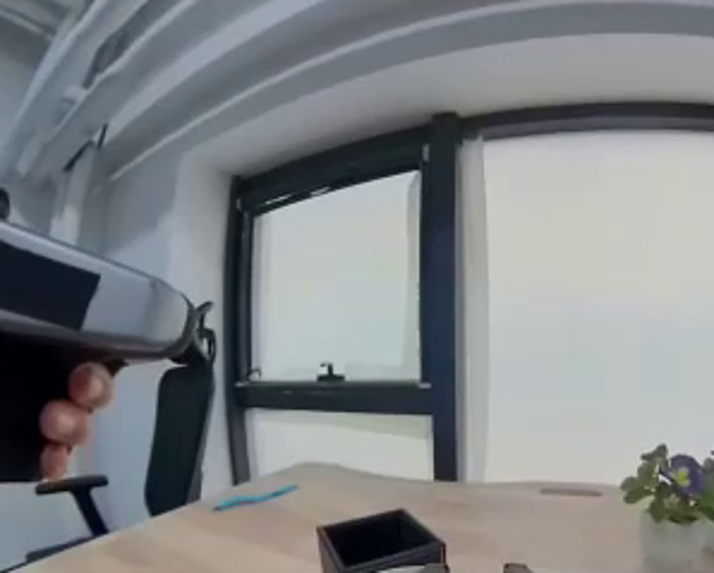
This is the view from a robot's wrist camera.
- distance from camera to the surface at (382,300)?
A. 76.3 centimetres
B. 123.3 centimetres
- B. 123.3 centimetres
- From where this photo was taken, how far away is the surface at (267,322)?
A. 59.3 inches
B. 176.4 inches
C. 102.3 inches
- A. 59.3 inches
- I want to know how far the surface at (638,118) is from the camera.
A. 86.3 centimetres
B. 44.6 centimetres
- A. 86.3 centimetres
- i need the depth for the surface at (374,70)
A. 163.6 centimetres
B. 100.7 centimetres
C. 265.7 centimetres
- B. 100.7 centimetres
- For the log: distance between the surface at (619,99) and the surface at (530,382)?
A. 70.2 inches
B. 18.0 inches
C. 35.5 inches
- C. 35.5 inches
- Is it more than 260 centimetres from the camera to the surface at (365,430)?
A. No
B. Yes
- A. No
